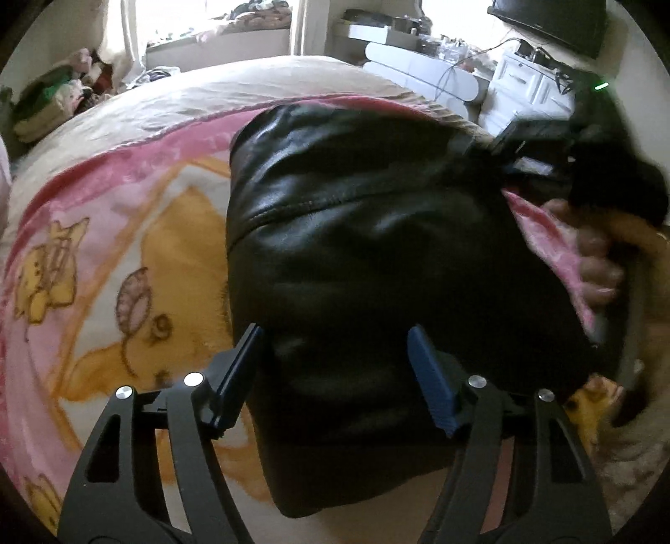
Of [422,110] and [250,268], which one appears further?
[422,110]

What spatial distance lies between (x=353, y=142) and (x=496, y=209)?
0.387ft

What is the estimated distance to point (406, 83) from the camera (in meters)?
1.413

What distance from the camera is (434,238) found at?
142 mm

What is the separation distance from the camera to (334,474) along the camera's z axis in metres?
0.083

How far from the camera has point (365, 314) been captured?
117 mm

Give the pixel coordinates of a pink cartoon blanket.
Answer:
(105, 260)

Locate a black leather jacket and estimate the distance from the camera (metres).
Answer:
[356, 234], 0.138 metres

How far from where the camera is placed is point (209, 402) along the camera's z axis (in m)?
0.063

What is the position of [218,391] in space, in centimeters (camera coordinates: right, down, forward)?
(-3.6, 3.9, 6.7)

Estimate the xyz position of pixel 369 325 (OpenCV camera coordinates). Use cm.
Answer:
(1.6, 2.7, 11.5)

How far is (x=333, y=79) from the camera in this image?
71.9cm

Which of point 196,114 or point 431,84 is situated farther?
point 431,84

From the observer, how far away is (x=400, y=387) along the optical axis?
0.100 m

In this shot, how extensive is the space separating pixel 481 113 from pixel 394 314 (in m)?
1.557

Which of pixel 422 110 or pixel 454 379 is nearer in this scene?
pixel 454 379

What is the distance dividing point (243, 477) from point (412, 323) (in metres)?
0.157

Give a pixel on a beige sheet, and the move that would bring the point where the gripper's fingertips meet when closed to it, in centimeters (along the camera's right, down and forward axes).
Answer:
(189, 96), offset (-47.0, -58.4, 47.3)

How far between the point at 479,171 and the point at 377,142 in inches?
3.26

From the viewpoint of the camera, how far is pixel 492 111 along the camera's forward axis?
1026mm
